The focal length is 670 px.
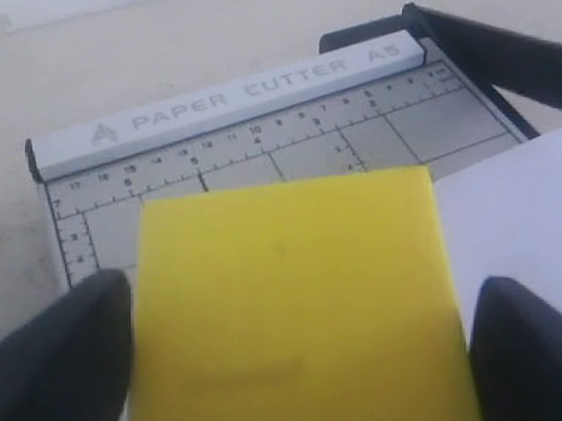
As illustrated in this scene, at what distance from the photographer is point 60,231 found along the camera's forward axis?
0.237 meters

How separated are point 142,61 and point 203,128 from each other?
112 mm

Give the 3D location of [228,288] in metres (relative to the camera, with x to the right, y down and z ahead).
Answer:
(-0.009, 0.014, 0.121)

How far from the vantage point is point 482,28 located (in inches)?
10.68

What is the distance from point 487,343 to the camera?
117 mm

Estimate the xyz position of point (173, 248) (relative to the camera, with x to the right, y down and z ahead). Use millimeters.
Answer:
(-20, 7, 126)

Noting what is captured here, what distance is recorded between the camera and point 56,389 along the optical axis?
91 millimetres

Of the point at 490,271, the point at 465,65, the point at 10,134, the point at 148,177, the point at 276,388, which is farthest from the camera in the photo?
the point at 10,134

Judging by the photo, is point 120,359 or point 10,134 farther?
point 10,134

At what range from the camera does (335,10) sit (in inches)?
14.91

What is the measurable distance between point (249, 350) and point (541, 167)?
0.169m

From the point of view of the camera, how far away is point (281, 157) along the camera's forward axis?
0.837ft

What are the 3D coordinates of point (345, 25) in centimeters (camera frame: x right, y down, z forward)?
(3.6, -10.4, 37.0)

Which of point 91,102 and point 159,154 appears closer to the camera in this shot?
point 159,154

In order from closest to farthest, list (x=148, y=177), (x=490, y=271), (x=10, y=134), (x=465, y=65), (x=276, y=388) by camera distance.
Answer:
(x=276, y=388) < (x=490, y=271) < (x=148, y=177) < (x=465, y=65) < (x=10, y=134)

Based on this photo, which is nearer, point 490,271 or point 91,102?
point 490,271

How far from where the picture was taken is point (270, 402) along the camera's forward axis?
0.111m

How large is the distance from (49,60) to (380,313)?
0.297 m

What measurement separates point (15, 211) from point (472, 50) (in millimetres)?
206

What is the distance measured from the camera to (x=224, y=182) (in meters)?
0.248

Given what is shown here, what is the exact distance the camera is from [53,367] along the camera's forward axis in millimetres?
90

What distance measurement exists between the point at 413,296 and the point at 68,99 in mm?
265

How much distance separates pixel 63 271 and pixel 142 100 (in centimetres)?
13.3
